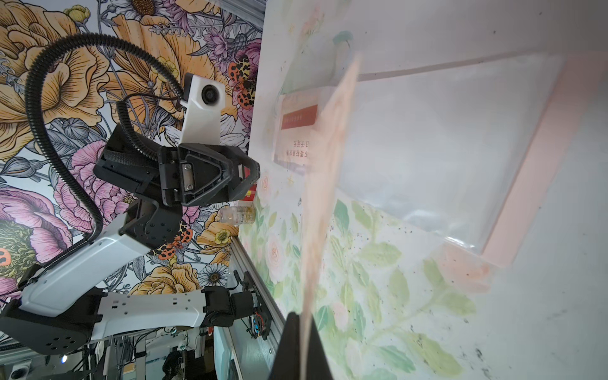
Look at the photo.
nearer the camera? pixel (285,96) or pixel (302,363)
Reply in plain English. -> Pixel (302,363) is nearer the lens.
Can you estimate how far pixel (285,96) is from pixel (391,12)? Reply in plain English. -> It comes to 27.1cm.
Which is the far one, pixel (275,143) or pixel (391,12)? Reply in plain English. -> It's pixel (275,143).
How far would I have to move to get from pixel (275,143) to pixel (302,363) in a straight line? Reply in plain English. -> Estimated: 50.0cm.
How far off is pixel (96,24) from whoever took this picture? Reply in plain English. -> I'd estimate 52.8cm.
When you look at this picture and think about how far things are from the camera, which would you say is nearer, pixel (92,98) or pixel (165,307)? Reply in plain English. -> Looks like pixel (165,307).
Say how far pixel (92,98) is from pixel (165,307). Reply in plain English. -> They're about 53.9cm apart.
